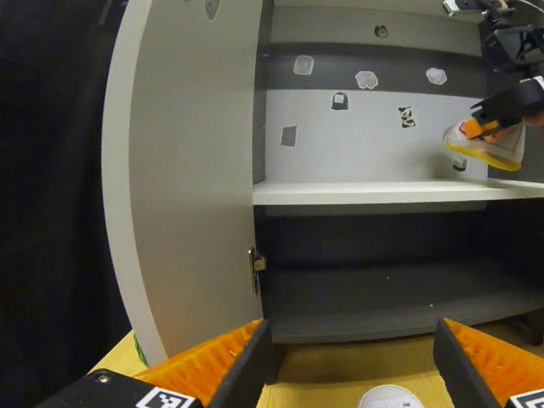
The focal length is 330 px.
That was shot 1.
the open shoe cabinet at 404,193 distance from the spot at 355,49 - 17 inches
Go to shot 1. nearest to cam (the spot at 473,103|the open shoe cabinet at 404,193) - the open shoe cabinet at 404,193
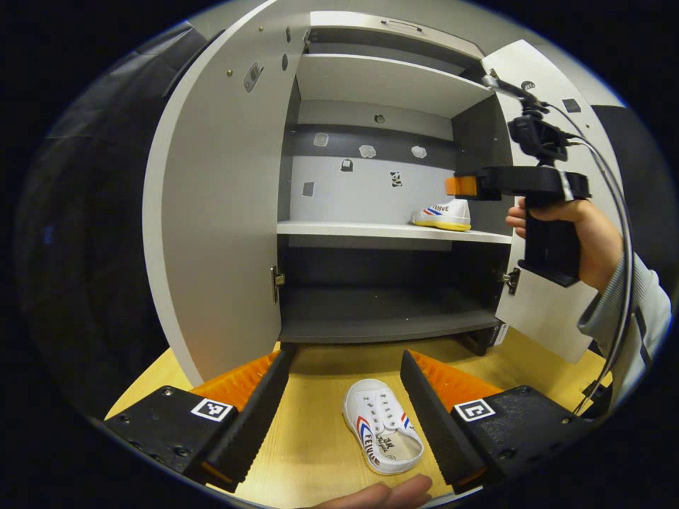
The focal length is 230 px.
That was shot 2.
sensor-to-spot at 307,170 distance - 23 inches
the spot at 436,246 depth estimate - 25 inches
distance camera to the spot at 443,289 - 23 inches
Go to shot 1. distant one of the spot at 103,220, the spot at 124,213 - the spot at 103,220
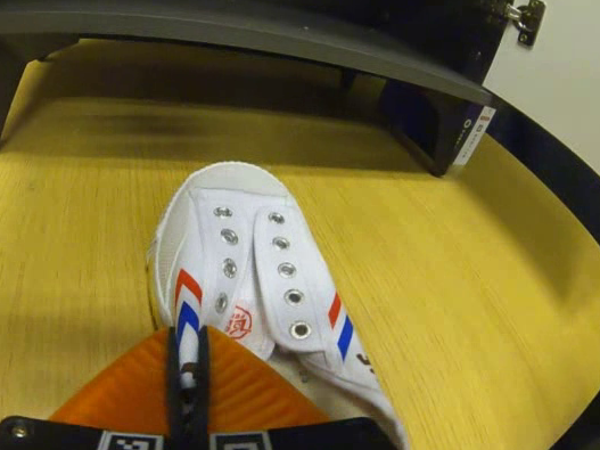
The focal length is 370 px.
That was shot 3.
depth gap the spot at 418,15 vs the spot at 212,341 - 11 inches
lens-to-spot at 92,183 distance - 9 inches
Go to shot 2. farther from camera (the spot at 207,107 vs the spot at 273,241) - the spot at 273,241
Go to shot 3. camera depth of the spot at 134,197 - 9 inches
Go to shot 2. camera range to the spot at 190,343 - 4 inches
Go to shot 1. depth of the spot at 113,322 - 30 inches
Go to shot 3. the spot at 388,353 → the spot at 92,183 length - 9 inches
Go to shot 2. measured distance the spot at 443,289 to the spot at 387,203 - 13 inches
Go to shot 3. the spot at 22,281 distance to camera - 6 inches
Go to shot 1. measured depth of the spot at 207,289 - 8 inches
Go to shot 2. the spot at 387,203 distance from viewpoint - 24 inches
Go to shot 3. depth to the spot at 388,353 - 8 inches
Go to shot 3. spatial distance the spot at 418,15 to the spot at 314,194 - 13 inches
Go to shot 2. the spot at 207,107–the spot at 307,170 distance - 20 inches
